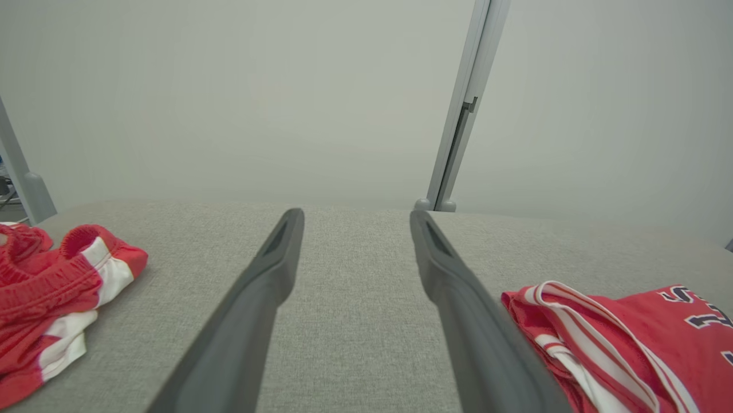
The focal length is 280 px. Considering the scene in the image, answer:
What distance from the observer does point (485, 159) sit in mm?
701

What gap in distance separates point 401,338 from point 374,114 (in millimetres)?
505

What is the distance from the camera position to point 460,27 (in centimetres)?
56.1

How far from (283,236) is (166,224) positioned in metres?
0.33

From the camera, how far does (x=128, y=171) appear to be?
658 mm

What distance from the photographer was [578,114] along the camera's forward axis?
0.66 metres

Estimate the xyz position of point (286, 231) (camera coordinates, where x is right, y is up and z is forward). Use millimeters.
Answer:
(-26, -11, 90)

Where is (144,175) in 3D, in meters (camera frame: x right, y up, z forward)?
(-0.544, 0.048, 0.664)

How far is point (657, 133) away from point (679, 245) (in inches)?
16.63

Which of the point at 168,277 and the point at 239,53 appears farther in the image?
the point at 239,53

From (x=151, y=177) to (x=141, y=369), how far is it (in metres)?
0.64

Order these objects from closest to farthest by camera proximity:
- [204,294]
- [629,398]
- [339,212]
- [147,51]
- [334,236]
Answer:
[629,398]
[204,294]
[334,236]
[339,212]
[147,51]

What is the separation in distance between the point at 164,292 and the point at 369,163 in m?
0.51

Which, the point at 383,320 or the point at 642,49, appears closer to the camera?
the point at 383,320

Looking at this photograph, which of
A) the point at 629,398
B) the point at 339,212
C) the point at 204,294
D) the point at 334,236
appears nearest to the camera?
the point at 629,398

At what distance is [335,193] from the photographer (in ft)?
2.35

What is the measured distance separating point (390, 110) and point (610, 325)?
1.748ft

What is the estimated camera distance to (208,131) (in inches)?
24.62

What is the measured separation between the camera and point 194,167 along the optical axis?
661 millimetres

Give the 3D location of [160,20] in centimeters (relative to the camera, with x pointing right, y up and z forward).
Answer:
(-40.1, 33.8, 52.2)

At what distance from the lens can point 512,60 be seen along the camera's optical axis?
596 mm

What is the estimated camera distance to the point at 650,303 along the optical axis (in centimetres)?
22.0
